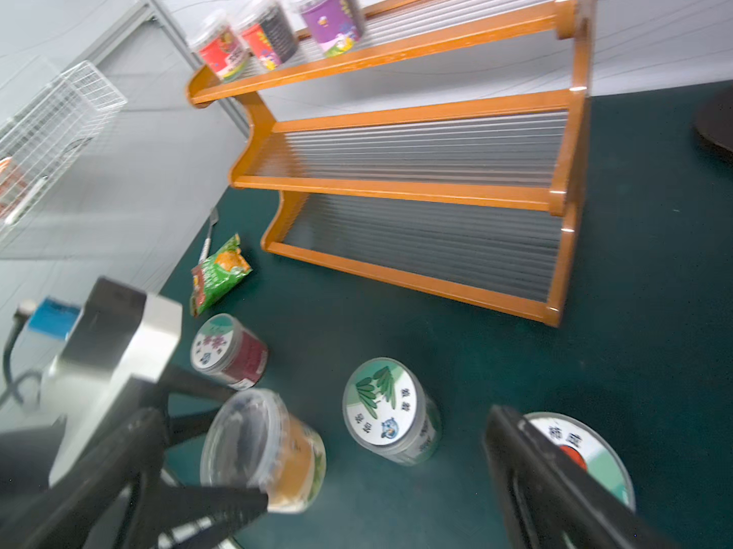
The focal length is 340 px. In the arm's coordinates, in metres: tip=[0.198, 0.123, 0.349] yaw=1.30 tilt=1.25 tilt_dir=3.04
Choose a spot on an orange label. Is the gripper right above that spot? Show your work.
Orange label: pixel (295, 461)
Going straight down, the gripper lands at: (486, 534)
Offset right in the image ~ -0.084 m
Offset up in the image ~ 0.023 m
Image right, in the arm's axes = (cos(yaw), sin(yaw)) = (cos(1.30), sin(1.30)) = (0.267, 0.964)
Image up, in the arm's axes = (-sin(yaw), cos(yaw)) = (-0.964, 0.267)
Move = offset right * image right + offset up * image up = -0.084 * (0.267, 0.964) + 0.023 * (-0.964, 0.267) = (-0.045, -0.075) m
Goal = tip + move = (0.198, 0.123) + (-0.045, -0.075) = (0.153, 0.048) m
Distance to move = sqrt((-0.045)**2 + (-0.075)**2) = 0.087 m
Lined up (within 0.02 m)? 0.087 >= 0.02, so no
